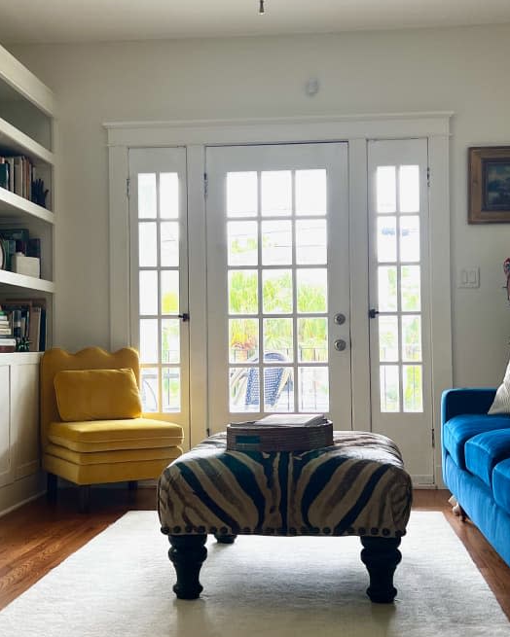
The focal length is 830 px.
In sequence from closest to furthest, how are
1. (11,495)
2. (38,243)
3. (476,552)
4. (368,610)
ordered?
(368,610) → (476,552) → (11,495) → (38,243)

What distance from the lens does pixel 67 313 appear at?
529cm

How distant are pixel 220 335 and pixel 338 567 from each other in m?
2.32

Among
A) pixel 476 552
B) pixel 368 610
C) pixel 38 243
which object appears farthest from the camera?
pixel 38 243

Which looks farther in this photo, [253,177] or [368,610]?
[253,177]

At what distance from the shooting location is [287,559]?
3.21m

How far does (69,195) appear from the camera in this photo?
5336mm

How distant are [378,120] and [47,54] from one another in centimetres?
216

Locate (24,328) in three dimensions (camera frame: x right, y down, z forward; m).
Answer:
(-1.38, 0.06, 4.96)

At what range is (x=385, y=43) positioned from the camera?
17.1 feet

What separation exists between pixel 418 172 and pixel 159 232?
1653 mm

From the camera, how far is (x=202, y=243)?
5.21m

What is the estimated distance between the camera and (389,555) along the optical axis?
2553mm

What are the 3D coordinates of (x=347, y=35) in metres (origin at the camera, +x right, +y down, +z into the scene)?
(0.58, -1.75, 5.23)

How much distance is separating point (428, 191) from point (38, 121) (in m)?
2.51

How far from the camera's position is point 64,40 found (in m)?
5.33

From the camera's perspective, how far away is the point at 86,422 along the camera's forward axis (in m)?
4.64

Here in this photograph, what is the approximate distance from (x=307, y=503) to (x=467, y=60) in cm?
357

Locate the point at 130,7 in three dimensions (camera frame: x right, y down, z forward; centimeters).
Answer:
(-71, -178, 483)

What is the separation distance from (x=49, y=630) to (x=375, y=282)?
10.6 ft

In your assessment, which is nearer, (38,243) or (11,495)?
(11,495)

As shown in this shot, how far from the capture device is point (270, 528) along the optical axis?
255 cm
